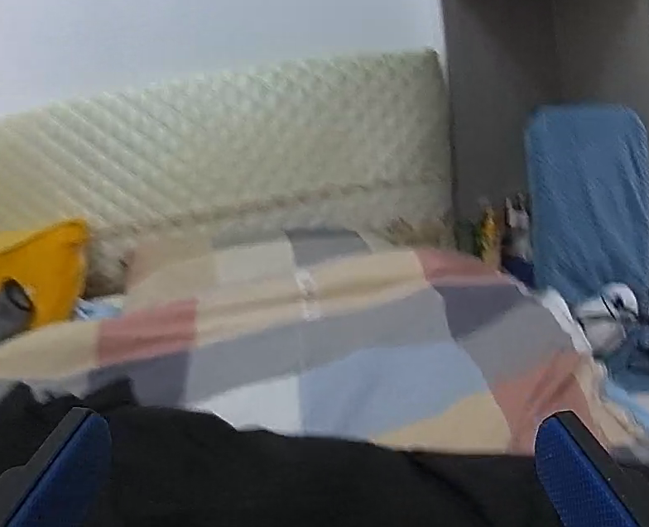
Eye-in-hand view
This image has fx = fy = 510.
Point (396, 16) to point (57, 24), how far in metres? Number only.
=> 0.92
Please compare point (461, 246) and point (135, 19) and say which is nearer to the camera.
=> point (135, 19)
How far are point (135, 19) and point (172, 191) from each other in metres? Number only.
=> 0.48
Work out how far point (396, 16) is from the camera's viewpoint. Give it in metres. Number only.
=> 1.26
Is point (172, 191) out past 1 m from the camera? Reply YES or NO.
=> YES
